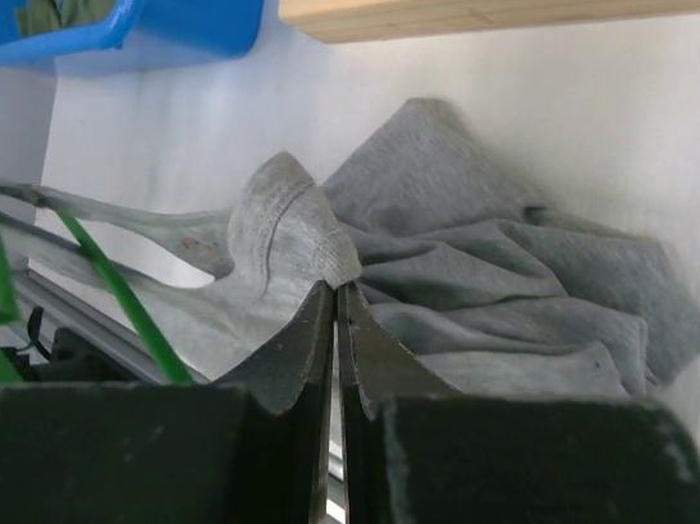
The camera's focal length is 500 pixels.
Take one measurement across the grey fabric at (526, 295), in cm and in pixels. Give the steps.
Actual span ~ 21.7 cm
Edge pixels: (338, 171), (661, 384)
Span in the image = sqrt((661 - 338)**2 + (384 - 171)**2) = 387 px
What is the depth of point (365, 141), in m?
0.341
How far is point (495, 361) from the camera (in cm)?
21.5
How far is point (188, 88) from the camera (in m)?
0.467
